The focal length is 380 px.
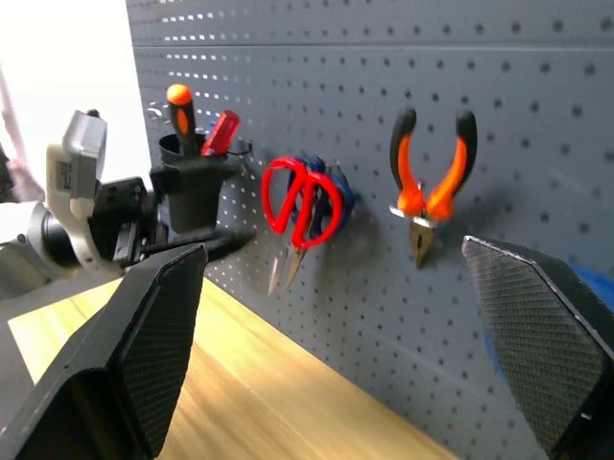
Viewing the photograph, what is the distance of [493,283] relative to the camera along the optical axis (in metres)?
0.09

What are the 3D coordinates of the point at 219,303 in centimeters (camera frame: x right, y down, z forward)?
(-14.5, 12.8, 65.2)

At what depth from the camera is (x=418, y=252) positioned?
0.33 m

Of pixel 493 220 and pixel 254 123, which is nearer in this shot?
pixel 493 220

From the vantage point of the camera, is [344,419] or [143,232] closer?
[143,232]

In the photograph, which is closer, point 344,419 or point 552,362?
point 552,362

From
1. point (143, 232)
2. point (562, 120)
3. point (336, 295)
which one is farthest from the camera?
point (336, 295)

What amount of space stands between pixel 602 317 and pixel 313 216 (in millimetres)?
312

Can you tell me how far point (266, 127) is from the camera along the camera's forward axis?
461 millimetres

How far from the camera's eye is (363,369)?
0.47m

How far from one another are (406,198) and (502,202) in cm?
7.8

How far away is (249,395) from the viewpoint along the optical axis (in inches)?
18.97

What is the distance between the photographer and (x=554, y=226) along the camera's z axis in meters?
0.27

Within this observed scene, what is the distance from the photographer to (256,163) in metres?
0.50

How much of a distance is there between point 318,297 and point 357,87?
27.1cm

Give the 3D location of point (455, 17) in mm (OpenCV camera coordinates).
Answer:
(112, -156, 274)

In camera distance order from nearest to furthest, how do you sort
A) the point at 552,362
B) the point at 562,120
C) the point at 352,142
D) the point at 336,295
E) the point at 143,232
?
1. the point at 552,362
2. the point at 562,120
3. the point at 143,232
4. the point at 352,142
5. the point at 336,295

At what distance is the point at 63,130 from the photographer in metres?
0.23

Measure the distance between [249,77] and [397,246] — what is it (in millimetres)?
270

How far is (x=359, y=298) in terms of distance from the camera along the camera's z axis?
1.447 ft

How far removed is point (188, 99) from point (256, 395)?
36.4cm

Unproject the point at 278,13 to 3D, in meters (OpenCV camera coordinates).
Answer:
(-0.025, -0.227, 0.393)
